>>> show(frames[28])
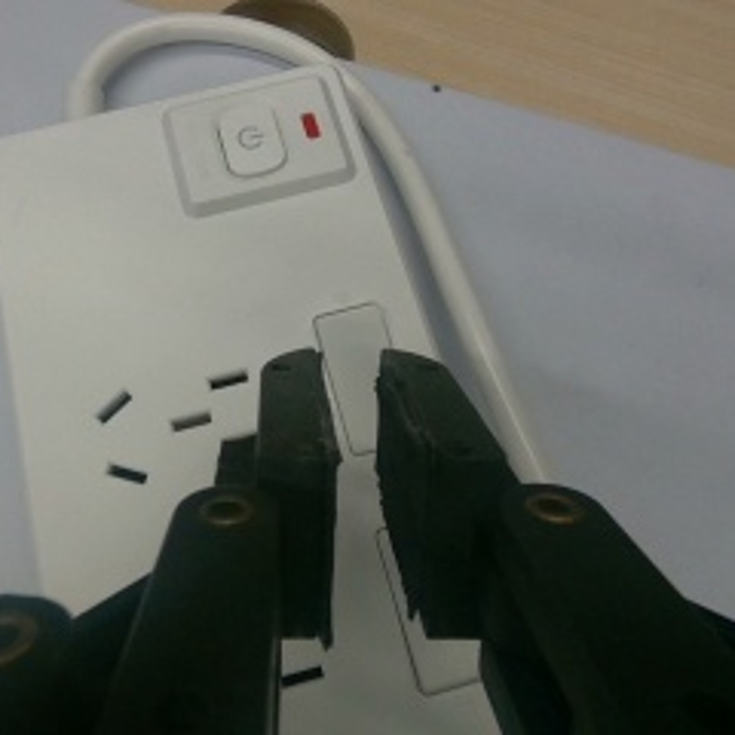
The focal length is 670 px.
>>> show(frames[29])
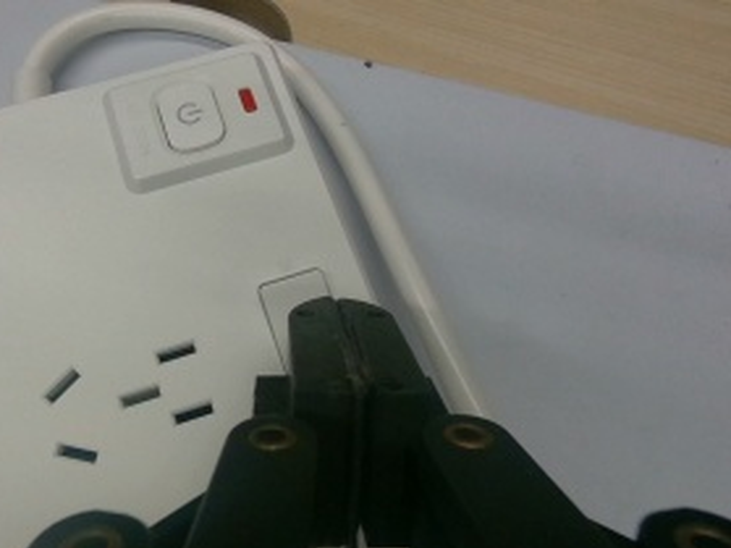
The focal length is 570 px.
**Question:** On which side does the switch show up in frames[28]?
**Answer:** Left.

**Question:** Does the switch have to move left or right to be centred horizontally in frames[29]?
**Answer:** Right.

